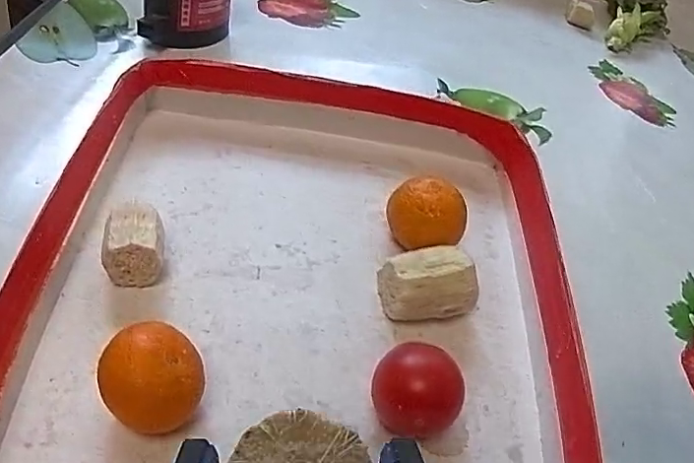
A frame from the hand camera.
> If the robot shifts sideways to the camera's right, does it go away from or toward the red-rimmed tray @ (204, 96)?
away from
> Would lifting the orange @ (149, 366) straight up in the picture leave it on the right side of the image?
no
